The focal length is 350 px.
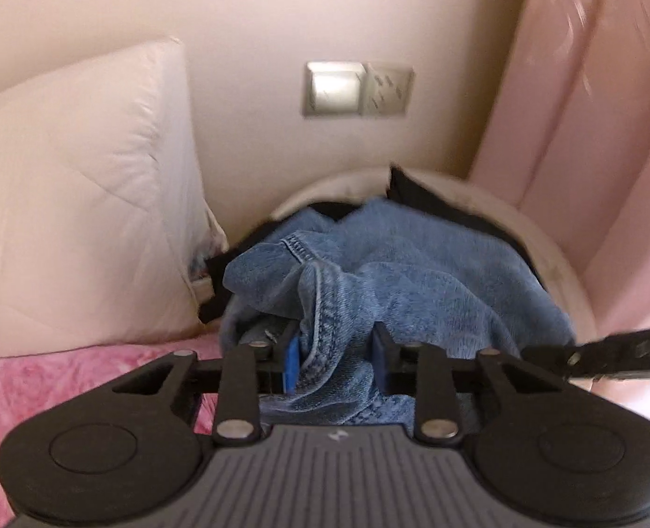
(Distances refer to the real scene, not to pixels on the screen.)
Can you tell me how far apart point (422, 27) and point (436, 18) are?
0.086ft

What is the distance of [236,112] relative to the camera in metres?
0.45

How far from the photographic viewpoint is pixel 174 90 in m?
0.35

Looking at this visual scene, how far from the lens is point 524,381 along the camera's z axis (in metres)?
0.08

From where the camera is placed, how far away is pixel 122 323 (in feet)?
1.27

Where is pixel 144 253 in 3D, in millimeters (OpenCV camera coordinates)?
(-205, -10, 364)

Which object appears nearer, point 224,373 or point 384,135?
point 224,373

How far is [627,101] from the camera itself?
0.27 meters

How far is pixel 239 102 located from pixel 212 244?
0.21 meters

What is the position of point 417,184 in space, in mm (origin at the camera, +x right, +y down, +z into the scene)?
(124, -107, 455)

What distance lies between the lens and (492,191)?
0.55 meters

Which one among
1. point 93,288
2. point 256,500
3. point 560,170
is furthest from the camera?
point 560,170

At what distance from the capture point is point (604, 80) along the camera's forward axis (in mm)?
282

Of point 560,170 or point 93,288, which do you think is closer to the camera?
point 93,288

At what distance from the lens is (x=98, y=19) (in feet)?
0.92

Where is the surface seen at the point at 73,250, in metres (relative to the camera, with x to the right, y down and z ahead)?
(-0.278, -0.012, 0.317)

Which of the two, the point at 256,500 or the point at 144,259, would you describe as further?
the point at 144,259

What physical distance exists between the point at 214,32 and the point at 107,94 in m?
0.16

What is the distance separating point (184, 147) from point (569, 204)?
0.54 m

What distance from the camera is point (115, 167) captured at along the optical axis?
302mm

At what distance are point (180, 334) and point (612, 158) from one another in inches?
23.81

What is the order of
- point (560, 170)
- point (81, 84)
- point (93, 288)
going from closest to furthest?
point (81, 84)
point (93, 288)
point (560, 170)

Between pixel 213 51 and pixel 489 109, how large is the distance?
453 mm
